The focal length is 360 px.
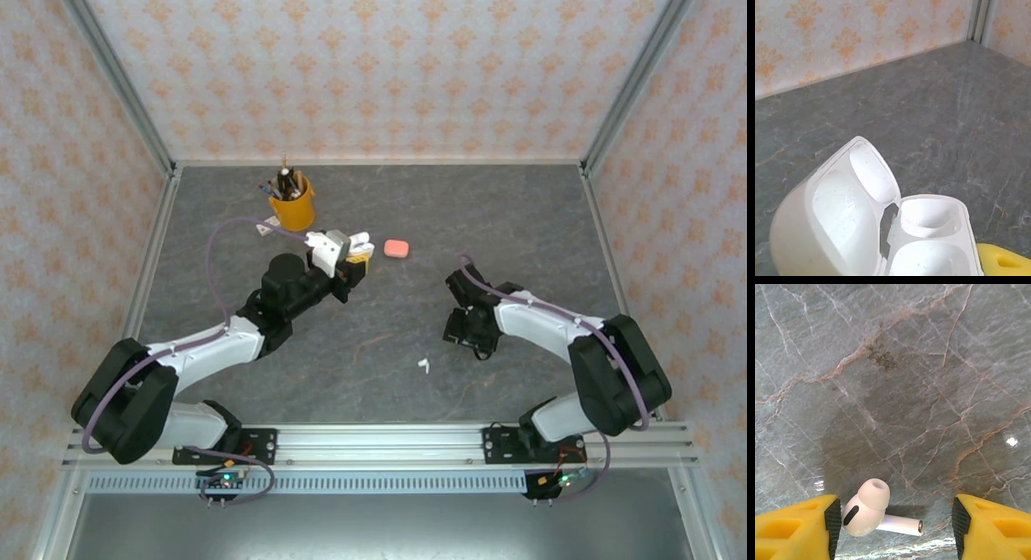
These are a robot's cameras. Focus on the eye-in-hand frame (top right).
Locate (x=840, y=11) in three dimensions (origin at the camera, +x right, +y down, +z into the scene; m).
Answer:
(-0.084, -0.204, 0.582)

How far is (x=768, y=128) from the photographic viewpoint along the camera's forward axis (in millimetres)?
468

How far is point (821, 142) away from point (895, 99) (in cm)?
14.9

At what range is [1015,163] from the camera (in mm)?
445

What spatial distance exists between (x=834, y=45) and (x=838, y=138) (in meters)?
0.216

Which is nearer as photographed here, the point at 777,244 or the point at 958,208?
the point at 777,244

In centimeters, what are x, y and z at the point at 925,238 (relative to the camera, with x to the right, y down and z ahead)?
(0.7, 2.1, 7.3)

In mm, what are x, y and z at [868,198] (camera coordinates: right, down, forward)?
(-5, 14, 81)

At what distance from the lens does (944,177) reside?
416 mm

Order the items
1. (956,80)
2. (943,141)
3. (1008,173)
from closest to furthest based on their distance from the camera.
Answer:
1. (1008,173)
2. (943,141)
3. (956,80)

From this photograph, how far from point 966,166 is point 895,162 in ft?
0.286

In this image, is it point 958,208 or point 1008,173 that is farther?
point 1008,173

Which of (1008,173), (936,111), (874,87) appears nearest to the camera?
(1008,173)

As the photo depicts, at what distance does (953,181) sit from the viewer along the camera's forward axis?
41.3 cm

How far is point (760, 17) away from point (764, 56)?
0.057m

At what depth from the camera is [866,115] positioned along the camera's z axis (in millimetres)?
510

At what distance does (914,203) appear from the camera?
100 mm

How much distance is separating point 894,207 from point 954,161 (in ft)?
1.171

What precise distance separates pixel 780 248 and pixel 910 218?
42 millimetres

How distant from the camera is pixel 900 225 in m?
0.084

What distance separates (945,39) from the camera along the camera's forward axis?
0.785m

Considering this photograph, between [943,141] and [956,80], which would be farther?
[956,80]

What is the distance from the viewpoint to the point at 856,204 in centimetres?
7.4
